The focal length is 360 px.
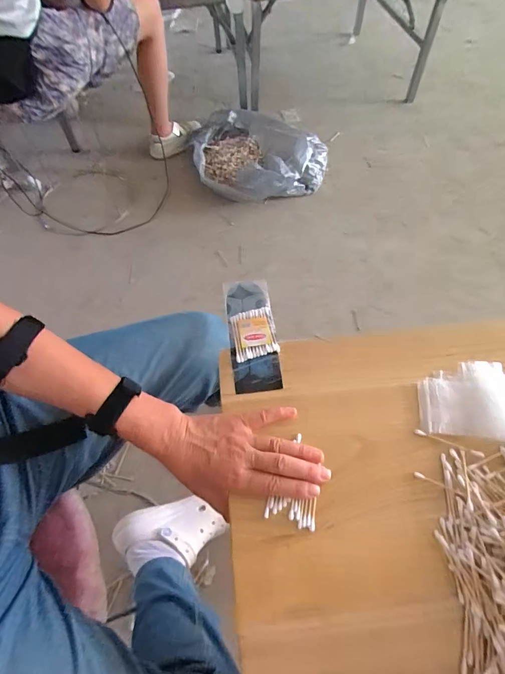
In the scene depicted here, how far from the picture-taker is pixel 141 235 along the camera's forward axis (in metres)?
1.314

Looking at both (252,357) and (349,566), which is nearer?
(349,566)

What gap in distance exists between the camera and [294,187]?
4.386ft

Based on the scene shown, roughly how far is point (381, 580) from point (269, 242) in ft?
3.479

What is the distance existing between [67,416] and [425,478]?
42.2 centimetres

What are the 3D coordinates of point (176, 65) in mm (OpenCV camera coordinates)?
(-347, -1233, 1653)

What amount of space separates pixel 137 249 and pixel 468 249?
116.3cm

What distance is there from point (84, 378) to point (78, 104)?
1.509 meters

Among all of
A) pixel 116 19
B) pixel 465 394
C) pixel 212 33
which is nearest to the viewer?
pixel 465 394

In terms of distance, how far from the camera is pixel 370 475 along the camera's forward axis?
40.5cm

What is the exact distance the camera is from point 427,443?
41.6 centimetres

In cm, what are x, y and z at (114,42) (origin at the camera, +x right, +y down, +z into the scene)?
(-38.3, -81.9, 101.2)

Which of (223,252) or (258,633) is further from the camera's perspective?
(223,252)

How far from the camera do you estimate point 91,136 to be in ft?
4.806

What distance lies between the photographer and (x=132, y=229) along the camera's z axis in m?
1.310

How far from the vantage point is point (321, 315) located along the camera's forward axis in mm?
1165

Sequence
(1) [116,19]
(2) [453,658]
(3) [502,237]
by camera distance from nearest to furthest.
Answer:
(2) [453,658] < (1) [116,19] < (3) [502,237]

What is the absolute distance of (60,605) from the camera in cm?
37.5

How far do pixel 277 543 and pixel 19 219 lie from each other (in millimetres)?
1437

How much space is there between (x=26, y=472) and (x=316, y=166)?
4.412 feet

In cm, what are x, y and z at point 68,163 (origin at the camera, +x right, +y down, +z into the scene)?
(-74.0, -69.8, 146.7)

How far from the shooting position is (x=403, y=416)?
1.421 ft

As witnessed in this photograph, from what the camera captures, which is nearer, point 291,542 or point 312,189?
point 291,542
